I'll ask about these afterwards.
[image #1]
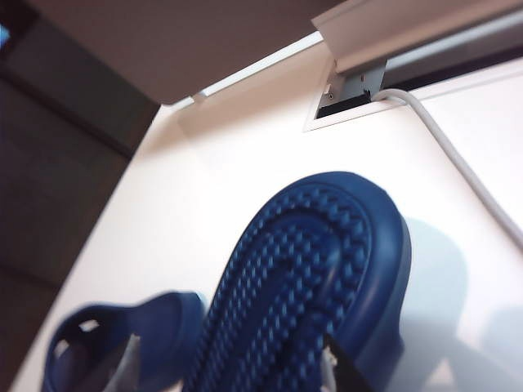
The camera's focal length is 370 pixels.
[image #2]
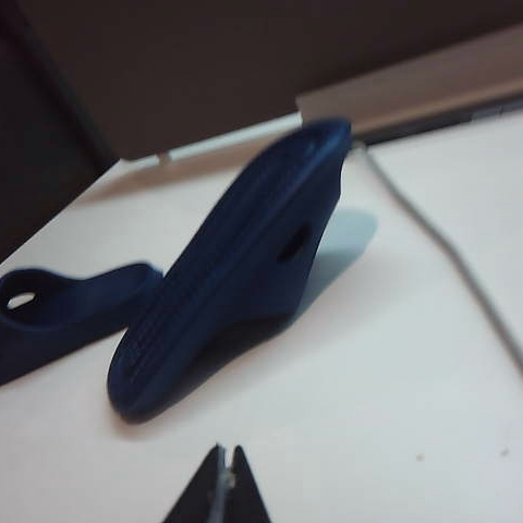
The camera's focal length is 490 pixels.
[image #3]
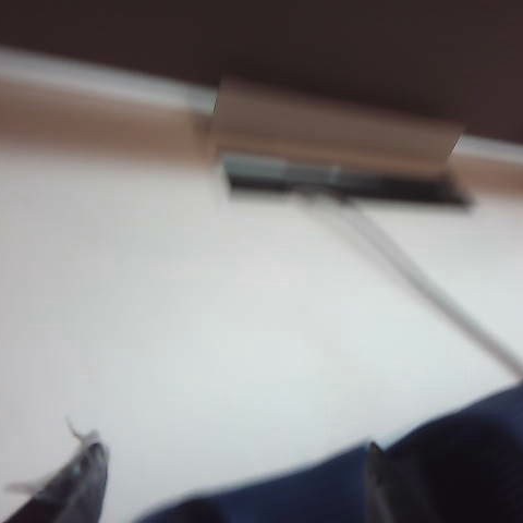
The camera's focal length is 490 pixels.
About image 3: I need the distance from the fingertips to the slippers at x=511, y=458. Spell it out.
Twenty-two centimetres
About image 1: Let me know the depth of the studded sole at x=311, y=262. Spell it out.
Sixteen centimetres
